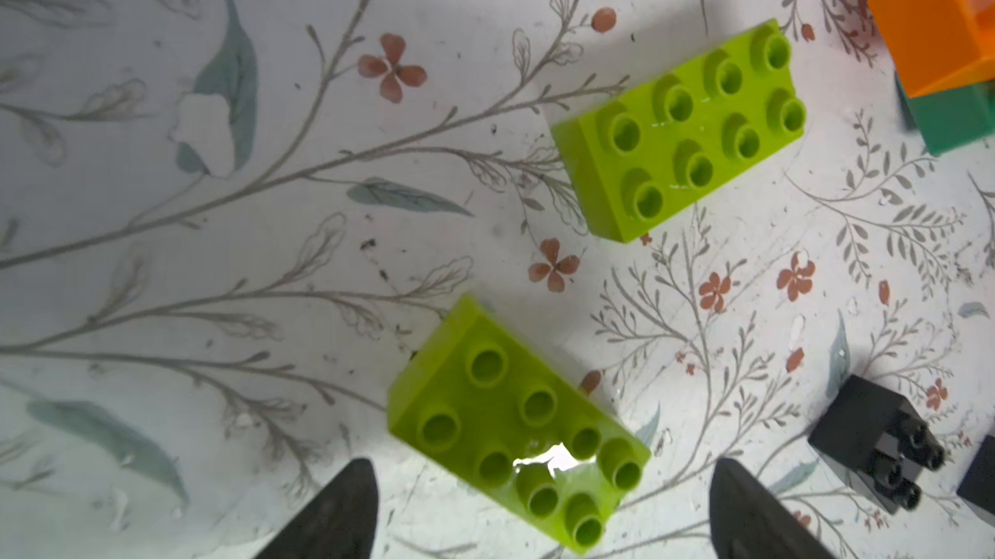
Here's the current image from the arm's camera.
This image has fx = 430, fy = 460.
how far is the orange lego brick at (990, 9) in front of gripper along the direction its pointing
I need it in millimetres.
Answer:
~63 mm.
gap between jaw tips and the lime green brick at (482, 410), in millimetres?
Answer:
~20 mm.
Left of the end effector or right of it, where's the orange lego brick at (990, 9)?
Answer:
Right.
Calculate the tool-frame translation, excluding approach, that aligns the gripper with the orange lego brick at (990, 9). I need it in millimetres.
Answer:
Right by 116 mm and up by 87 mm.
